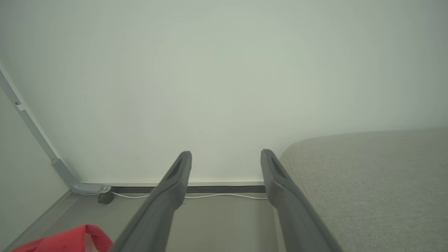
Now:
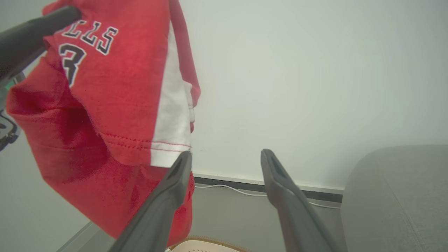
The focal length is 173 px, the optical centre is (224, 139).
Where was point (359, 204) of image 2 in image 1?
hidden
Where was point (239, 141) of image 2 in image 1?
[169, 138]
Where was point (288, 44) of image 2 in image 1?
[203, 33]
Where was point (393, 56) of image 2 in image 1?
[299, 49]
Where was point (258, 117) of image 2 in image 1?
[184, 111]
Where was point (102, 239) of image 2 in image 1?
out of view
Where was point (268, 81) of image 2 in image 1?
[189, 73]
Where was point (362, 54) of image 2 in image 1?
[272, 47]
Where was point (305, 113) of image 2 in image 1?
[229, 106]
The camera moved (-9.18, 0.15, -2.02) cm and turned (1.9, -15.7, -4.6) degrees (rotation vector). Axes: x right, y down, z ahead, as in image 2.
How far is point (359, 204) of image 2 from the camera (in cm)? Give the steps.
In image 1: hidden, so can't triangulate
Depth by eye ≈ 42.0 cm
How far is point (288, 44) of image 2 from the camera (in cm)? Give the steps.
In image 1: (203, 33)
Lens distortion: small
With the camera's turn undone = (203, 33) rotated by (-1.9, 15.7, 4.6) degrees = (259, 40)
Disparity in x = 259 - 288 = -29 px
Pixels from centre = 259 - 224 = 35 px
Depth = (focal length × move right - pixels from centre × move ahead) / disparity = (173 × (-9.18) - 35 × (-2.02)) / (-29) = (-1588.14 - (-70.7)) / (-29) = -1517.44 / (-29) = 52.3 cm
